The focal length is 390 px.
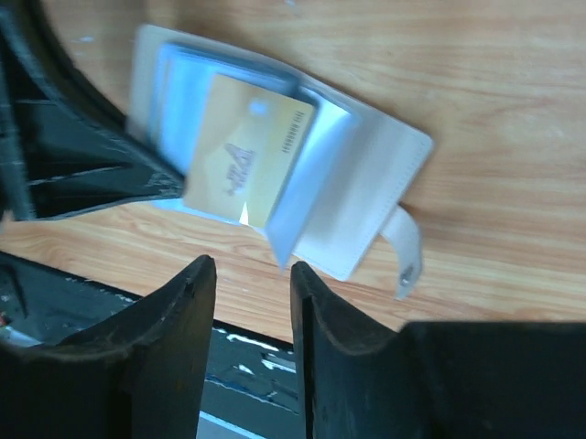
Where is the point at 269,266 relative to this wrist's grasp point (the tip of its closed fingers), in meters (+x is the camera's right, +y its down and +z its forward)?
(-0.001, 0.016, 0.124)

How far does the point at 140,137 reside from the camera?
205 mm

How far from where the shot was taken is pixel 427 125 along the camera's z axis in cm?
19.5

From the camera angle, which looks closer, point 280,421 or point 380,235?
point 380,235

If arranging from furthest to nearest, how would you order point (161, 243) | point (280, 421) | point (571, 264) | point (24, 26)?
point (280, 421), point (161, 243), point (571, 264), point (24, 26)

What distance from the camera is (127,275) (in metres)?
0.339

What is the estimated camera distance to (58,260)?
1.217 feet

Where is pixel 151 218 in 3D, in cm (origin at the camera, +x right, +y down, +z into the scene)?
(-10.9, -0.1, 29.5)

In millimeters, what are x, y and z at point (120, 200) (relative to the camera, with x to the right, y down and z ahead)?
(-94, -10, 206)

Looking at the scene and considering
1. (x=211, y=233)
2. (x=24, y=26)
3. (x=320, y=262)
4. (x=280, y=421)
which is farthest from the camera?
(x=280, y=421)

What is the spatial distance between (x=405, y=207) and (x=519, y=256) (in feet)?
0.202

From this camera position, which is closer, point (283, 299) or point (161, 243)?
point (283, 299)

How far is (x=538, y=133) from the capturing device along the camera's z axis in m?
0.180

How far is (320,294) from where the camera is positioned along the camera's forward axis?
106 millimetres

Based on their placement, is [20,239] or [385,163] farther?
[20,239]

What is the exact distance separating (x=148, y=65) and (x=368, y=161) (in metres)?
0.123

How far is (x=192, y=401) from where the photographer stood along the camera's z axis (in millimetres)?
110

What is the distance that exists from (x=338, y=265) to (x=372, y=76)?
0.374 ft

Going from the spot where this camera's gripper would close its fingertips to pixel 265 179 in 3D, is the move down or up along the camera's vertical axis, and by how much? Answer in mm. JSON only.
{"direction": "up", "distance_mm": 40}

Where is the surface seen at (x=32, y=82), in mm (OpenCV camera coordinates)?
(-107, -56, 153)

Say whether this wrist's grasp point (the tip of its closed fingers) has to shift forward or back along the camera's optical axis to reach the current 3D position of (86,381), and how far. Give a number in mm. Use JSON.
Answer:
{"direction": "back", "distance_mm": 102}

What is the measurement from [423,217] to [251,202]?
0.321 feet

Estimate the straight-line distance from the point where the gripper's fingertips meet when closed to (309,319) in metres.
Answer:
0.062

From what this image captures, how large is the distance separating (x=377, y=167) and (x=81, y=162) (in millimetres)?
152

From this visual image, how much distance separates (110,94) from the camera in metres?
0.257

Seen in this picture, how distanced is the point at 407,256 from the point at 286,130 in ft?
0.316

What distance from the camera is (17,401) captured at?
38 mm
